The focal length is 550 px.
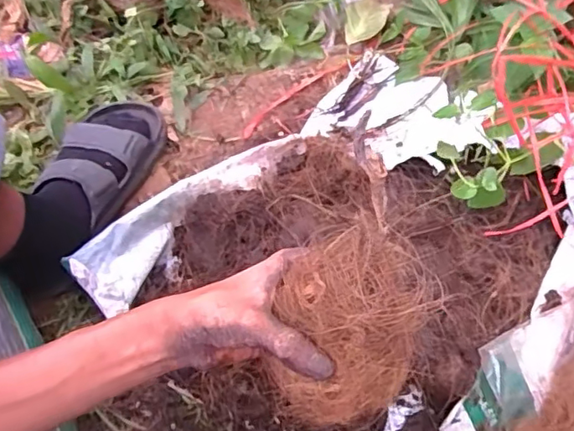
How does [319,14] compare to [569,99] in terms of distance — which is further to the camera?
[319,14]

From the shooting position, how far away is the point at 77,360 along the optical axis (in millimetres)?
353

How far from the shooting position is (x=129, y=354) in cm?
35.8

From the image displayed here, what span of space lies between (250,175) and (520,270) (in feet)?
1.101

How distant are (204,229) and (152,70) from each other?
9.40 inches

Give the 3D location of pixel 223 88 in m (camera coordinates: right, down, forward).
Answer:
(-0.087, -0.173, 0.742)

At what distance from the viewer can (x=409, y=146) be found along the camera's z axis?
2.228ft

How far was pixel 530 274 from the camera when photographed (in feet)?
2.123

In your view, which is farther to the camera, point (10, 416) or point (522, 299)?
point (522, 299)

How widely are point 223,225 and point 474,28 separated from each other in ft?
1.325

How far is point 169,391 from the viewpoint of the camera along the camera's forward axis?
2.036ft

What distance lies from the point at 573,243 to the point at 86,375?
55.2cm

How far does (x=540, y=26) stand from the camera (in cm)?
54.5

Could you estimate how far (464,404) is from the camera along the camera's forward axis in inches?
24.29

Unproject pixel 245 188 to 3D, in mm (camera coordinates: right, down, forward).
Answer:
(-51, -33, 668)

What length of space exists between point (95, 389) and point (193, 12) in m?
0.535

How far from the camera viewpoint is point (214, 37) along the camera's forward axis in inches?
29.60

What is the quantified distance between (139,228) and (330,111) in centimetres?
28.1

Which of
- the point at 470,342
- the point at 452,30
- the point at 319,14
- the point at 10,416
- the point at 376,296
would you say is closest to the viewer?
the point at 376,296

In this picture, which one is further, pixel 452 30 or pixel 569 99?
pixel 452 30

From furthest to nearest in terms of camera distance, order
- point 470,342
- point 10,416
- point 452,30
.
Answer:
point 452,30 > point 470,342 > point 10,416

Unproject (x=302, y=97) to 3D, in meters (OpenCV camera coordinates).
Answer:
(0.020, -0.159, 0.738)

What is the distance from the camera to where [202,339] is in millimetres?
348
